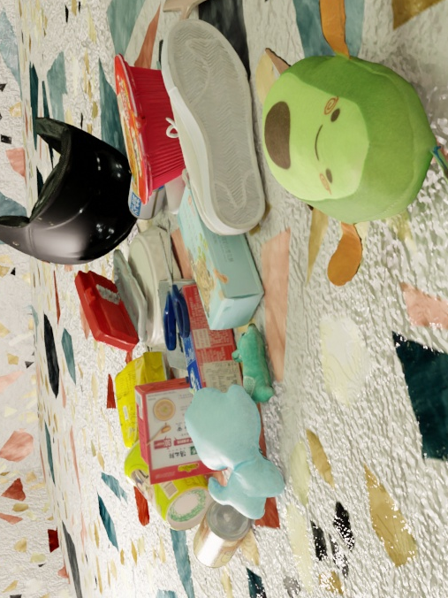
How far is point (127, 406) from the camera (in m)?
1.338
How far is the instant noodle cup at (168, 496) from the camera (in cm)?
120.2
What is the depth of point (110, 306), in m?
1.254
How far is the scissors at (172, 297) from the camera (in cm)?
104.6
